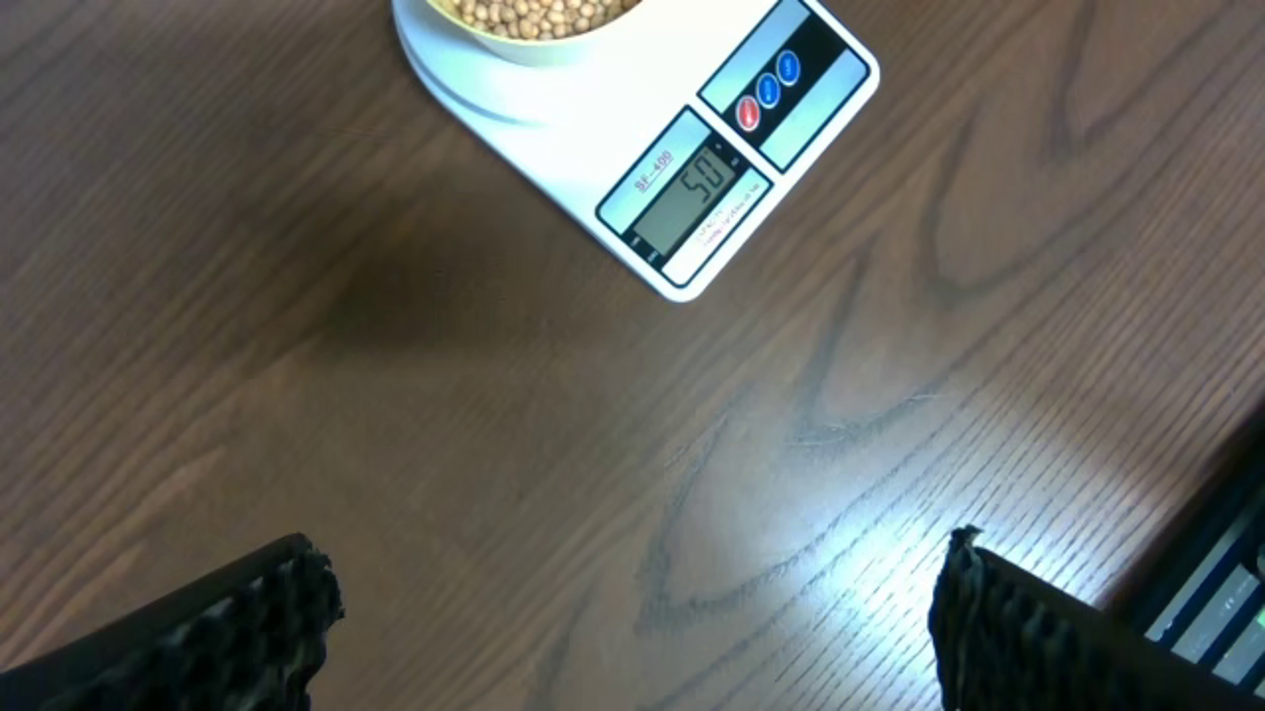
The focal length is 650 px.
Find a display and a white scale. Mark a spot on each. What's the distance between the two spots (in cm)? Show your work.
Display: pixel (704, 178), depth ≈ 29.9 cm
White scale: pixel (669, 131), depth ≈ 29.6 cm
Offset in the image plane ≈ 2.7 cm
Depth offset = 29.9 - 29.6 = 0.3 cm
Distance = √(offset in the image plane² + depth offset²) = √(2.7² + 0.3²) = 2.7 cm
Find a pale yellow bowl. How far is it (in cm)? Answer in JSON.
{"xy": [538, 52], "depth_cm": 25.0}
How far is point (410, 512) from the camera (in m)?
0.310
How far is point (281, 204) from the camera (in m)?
0.317
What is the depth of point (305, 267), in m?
0.315
